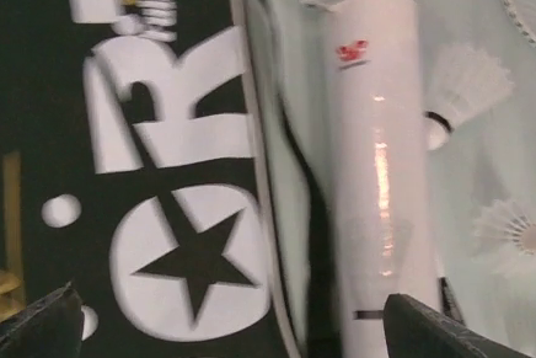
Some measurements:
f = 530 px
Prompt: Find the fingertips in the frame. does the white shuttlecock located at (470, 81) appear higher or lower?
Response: Higher

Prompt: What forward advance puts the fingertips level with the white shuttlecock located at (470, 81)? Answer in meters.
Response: 0.272 m

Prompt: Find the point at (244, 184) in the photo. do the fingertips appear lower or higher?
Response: Lower

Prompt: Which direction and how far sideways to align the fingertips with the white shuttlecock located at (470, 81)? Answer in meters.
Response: Right by 0.184 m

